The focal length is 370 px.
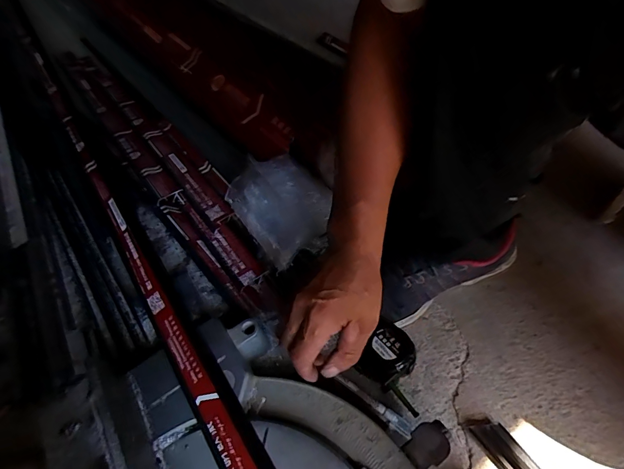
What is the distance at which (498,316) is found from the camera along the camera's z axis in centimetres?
52.3

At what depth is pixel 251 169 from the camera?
0.521 m

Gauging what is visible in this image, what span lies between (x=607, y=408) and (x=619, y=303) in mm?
160

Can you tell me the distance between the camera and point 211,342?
415 millimetres

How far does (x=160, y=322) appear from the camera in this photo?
0.418 meters

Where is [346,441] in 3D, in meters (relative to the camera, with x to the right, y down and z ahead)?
(0.033, 0.202, 0.359)

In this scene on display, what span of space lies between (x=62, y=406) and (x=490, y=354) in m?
0.555

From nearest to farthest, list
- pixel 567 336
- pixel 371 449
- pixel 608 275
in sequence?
pixel 371 449
pixel 567 336
pixel 608 275

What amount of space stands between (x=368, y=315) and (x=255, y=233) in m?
0.235

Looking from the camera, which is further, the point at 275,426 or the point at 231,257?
the point at 231,257

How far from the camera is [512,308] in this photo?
1.730 feet

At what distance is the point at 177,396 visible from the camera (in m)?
0.385

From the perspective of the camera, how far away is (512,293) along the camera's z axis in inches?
21.22

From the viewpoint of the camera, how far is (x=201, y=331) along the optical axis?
422 mm

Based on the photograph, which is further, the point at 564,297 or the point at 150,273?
the point at 564,297

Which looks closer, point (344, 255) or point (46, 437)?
point (344, 255)

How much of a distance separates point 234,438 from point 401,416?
0.706ft

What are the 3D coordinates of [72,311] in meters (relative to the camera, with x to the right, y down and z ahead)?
(-0.342, 0.110, 0.525)

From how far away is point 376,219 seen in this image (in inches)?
14.35

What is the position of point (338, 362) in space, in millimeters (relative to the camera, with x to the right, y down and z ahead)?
(27, 127, 366)

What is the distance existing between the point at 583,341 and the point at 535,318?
2.34 inches

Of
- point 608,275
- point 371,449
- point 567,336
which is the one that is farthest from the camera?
point 608,275

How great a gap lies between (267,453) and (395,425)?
6.92 inches
